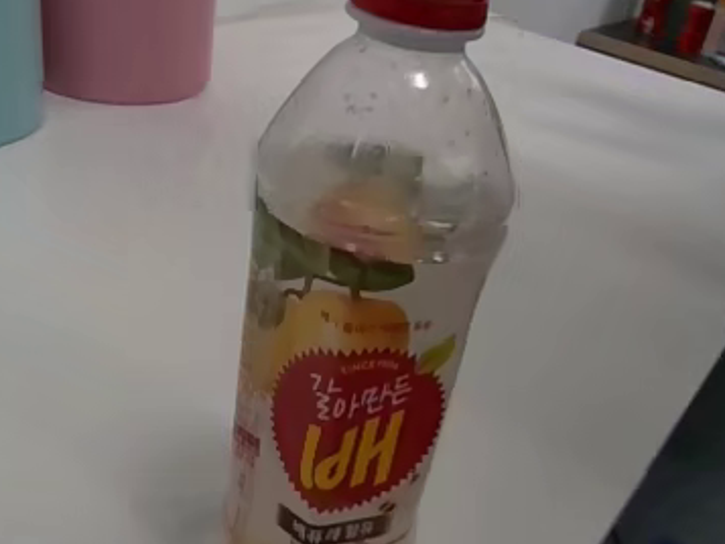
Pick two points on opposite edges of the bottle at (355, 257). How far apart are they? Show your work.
True span: about 5.9 cm
Opposite edges: (253, 249), (487, 269)
Apparent span = sqrt((487 - 253)^2 + (269 - 249)^2) = 235 px
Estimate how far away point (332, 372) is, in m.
0.20
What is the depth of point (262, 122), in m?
0.63
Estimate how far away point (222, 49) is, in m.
0.77
